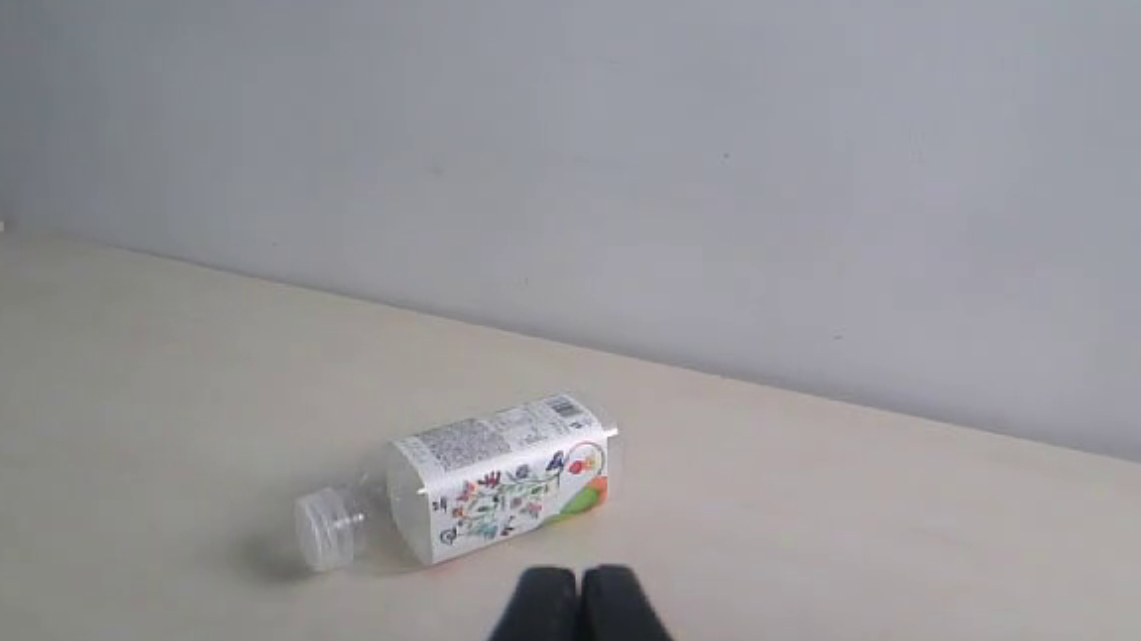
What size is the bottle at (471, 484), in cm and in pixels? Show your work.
Real size ≈ 18.5 cm
Endpoints: (299, 536), (618, 441)
Size in the image = √((618 - 299)² + (536 - 441)²) = 333 px
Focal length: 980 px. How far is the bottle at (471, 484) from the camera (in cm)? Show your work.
Distance from the camera = focal length × real size / size in the image = 980 × 18.5 / 333 = 54.4 cm
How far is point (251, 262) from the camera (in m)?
0.920
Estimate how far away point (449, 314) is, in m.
0.846
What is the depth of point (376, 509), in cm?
57.4
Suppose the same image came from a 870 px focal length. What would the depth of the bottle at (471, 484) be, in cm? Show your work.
Distance from the camera = focal length × real size / size in the image = 870 × 18.5 / 333 = 48.3 cm
